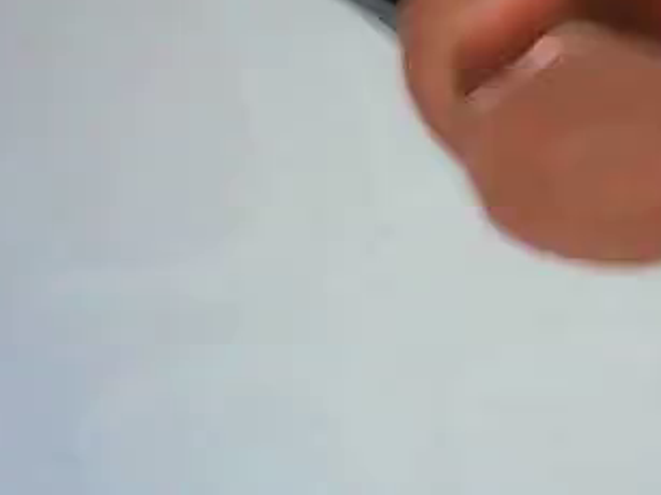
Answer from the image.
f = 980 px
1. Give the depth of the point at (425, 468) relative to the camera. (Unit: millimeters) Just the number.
252
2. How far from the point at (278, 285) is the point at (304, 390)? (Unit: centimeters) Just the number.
2.8
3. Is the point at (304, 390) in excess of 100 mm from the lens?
Yep
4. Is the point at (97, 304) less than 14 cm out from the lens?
Nope
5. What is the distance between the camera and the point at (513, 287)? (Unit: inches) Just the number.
9.8
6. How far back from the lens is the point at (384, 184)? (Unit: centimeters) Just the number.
25.1
